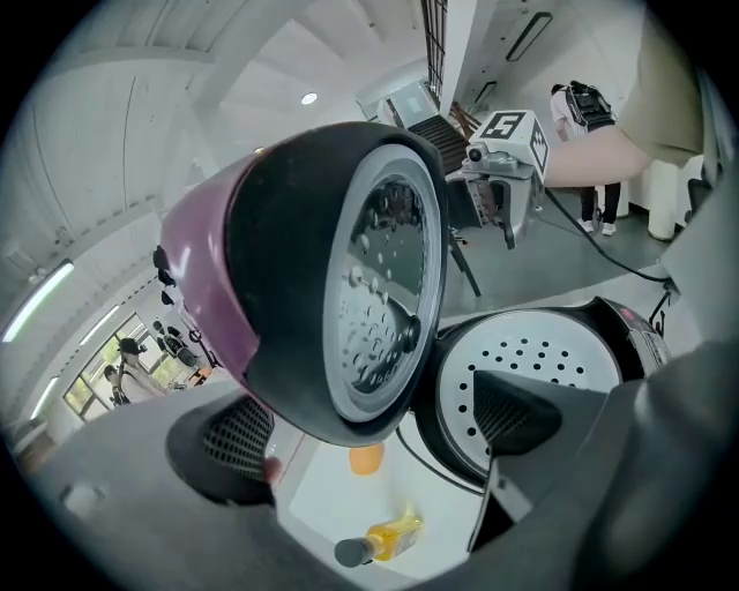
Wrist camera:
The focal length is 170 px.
nearer of the spot at pixel (438, 337) and the spot at pixel (471, 172): the spot at pixel (471, 172)
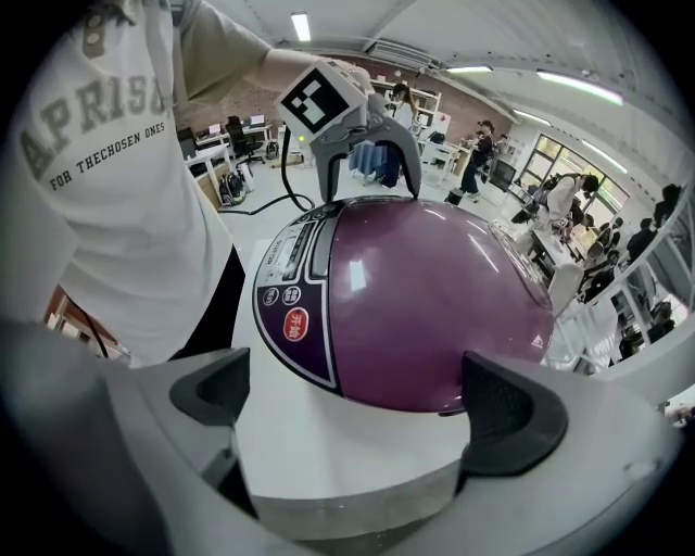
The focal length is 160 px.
nearer of the lid at (436, 293) and the spot at pixel (234, 374): the spot at pixel (234, 374)
